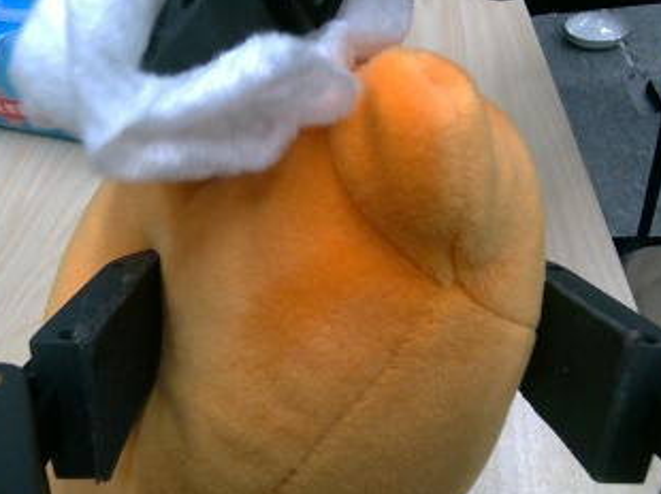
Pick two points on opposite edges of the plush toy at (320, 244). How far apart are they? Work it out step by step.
Physical span ~ 8.8 cm
Endpoints: (68, 247), (541, 243)
Apparent span = sqrt((541 - 68)**2 + (247 - 243)**2) = 473 px
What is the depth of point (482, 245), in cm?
6.5
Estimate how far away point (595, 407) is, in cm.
6.9
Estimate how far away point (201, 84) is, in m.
0.058
